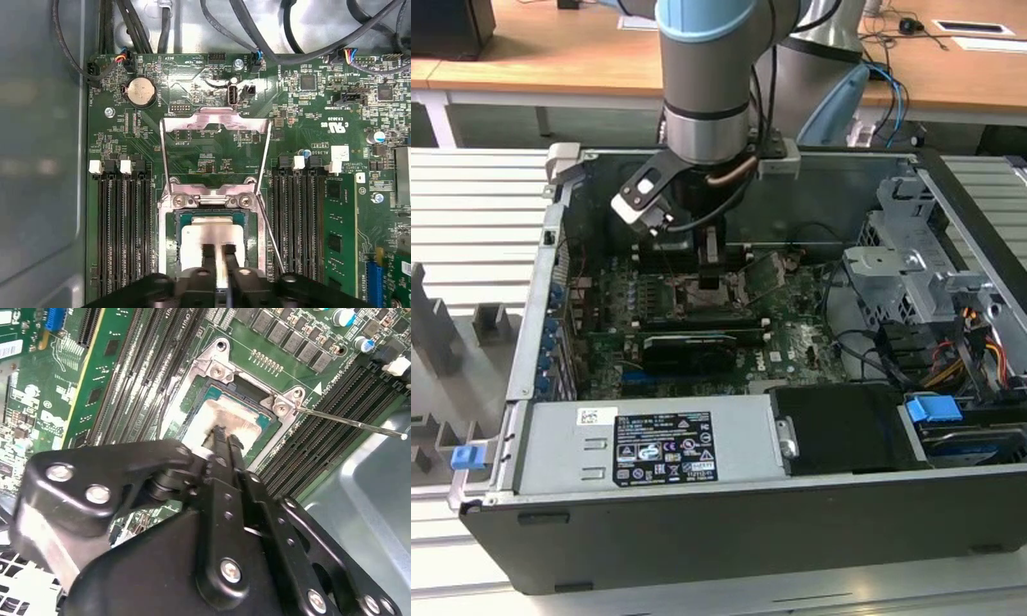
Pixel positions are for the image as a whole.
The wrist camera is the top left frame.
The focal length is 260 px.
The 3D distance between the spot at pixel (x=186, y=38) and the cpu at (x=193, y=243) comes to 15.7 centimeters.
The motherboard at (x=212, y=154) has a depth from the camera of 18.5 centimeters.
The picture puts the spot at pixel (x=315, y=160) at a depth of 17.2 centimeters.
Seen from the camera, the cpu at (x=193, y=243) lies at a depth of 16.4 centimeters.
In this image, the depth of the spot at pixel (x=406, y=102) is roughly 18.8 centimeters.
